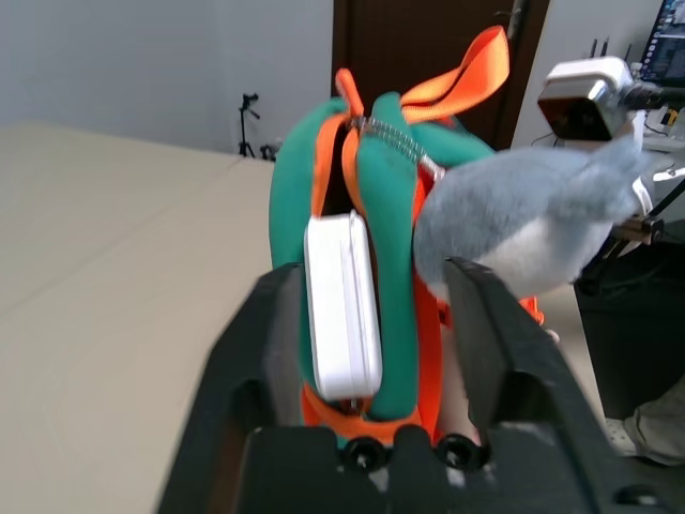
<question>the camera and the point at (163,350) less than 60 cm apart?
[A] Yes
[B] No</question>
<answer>[A]</answer>
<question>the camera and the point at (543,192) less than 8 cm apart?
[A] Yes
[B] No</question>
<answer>[B]</answer>
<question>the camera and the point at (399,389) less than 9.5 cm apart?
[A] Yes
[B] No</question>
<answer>[B]</answer>
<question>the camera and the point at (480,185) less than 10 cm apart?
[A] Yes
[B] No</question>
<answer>[B]</answer>
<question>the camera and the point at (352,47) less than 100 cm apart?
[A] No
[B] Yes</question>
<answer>[A]</answer>
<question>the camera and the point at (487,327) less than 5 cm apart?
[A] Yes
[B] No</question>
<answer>[B]</answer>
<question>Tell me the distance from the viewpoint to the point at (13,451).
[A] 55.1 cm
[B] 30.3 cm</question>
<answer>[B]</answer>
